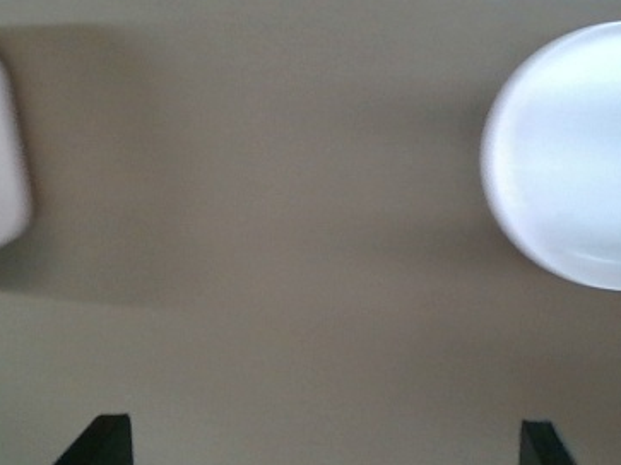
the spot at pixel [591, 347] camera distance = 19.2 inches
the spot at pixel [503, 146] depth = 18.0 inches
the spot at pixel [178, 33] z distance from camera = 21.2 inches
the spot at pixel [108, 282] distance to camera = 25.5 inches
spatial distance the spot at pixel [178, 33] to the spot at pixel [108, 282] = 9.8 inches
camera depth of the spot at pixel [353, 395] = 22.8 inches
